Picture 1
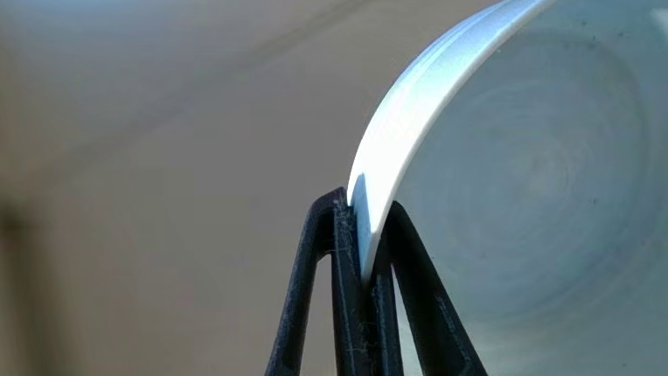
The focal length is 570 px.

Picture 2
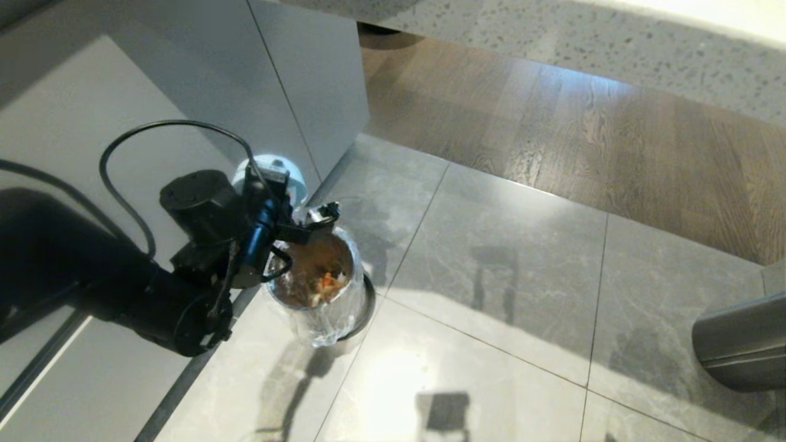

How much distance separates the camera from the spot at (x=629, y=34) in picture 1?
Its depth is about 16.1 centimeters.
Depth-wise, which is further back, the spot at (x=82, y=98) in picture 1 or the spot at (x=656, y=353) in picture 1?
My answer is the spot at (x=82, y=98) in picture 1.
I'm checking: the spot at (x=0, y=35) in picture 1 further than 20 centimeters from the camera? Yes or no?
Yes.
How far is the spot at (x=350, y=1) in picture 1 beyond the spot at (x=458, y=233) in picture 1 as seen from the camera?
Approximately 25.5 centimeters.
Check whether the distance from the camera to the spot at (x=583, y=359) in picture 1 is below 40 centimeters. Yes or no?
Yes.
